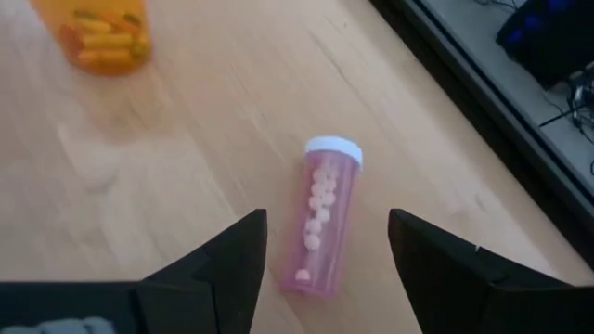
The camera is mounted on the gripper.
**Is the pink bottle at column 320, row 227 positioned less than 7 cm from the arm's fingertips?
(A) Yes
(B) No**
A

